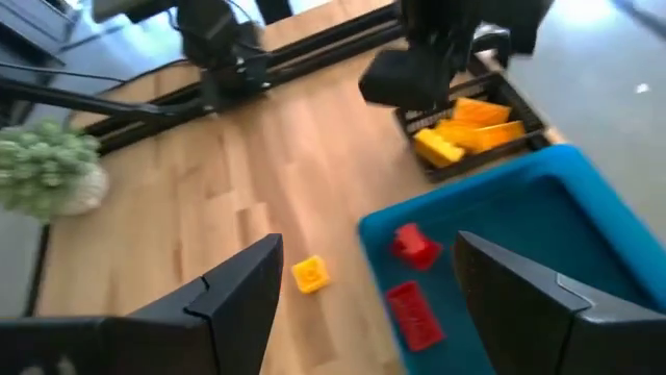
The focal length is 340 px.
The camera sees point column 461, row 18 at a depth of 25.6 centimeters.
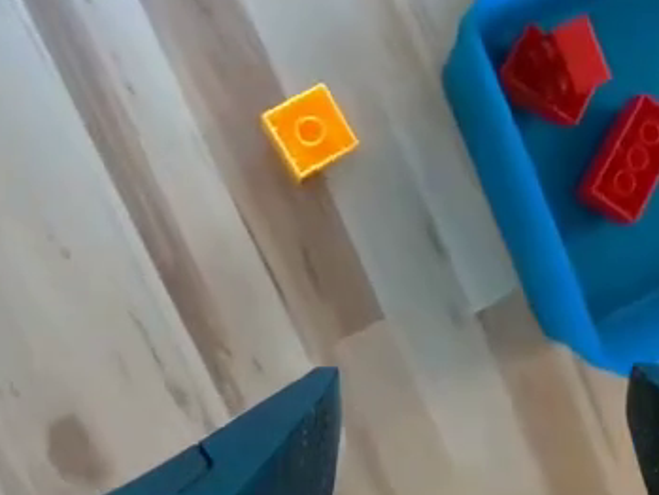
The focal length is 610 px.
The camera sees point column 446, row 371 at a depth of 31.7 centimeters.
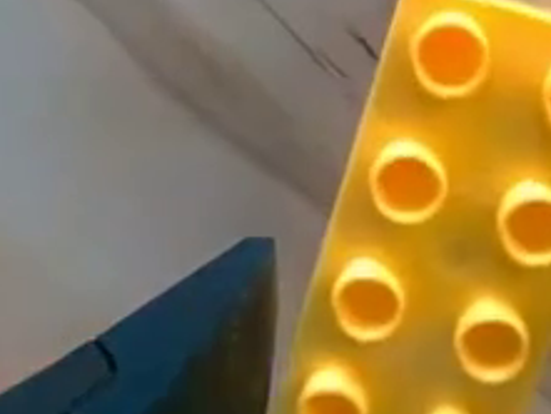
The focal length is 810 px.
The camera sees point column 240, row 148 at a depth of 12.5 centimeters.
